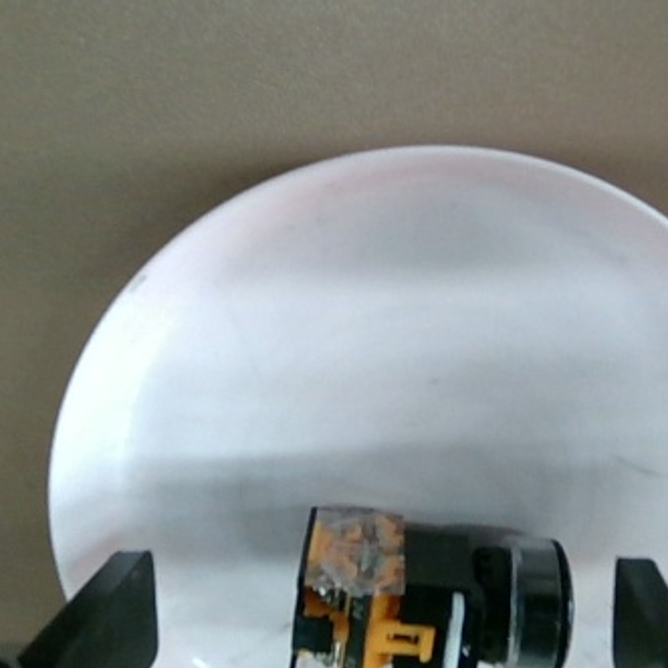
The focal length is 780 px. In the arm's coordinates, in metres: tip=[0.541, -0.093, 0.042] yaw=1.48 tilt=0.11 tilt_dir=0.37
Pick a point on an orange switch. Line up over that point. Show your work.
Orange switch: at (426, 614)
Where the gripper would land: (391, 478)
Error right in the image ≈ 0.008 m
Error up in the image ≈ -0.019 m
Image right, in the arm's axes = (cos(yaw), sin(yaw)) = (cos(1.48), sin(1.48)) = (0.091, 0.996)
Image up, in the arm's axes = (-sin(yaw), cos(yaw)) = (-0.996, 0.091)
Move = error right × image right + error up × image up = 0.008 × (0.091, 0.996) + (-0.019) × (-0.996, 0.091) = (0.020, 0.006) m
New position = tip + move = (0.541, -0.093) + (0.020, 0.006) = (0.561, -0.087) m
Distance to move = √(0.020² + 0.006²) = 0.021 m
Lined up before the move (within 0.02 m)? 0.021 ≥ 0.02, so no
